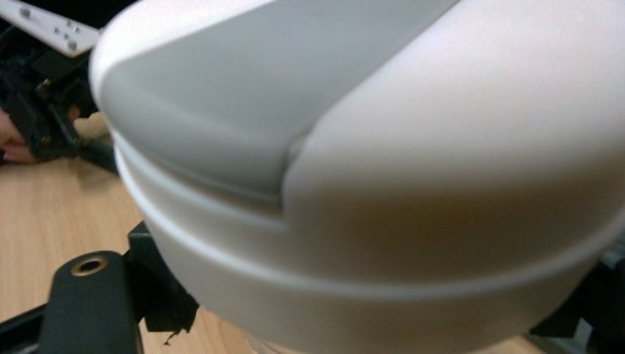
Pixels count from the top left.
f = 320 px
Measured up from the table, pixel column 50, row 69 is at 0.10 m.
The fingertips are 0.11 m off the table.
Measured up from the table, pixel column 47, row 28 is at 0.13 m.
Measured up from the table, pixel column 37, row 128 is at 0.06 m.
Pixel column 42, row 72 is 0.09 m above the table.
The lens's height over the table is 0.18 m.
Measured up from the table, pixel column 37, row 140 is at 0.06 m.
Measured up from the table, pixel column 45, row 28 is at 0.13 m.
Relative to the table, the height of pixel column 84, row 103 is 0.05 m.
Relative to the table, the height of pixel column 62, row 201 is 0.00 m.
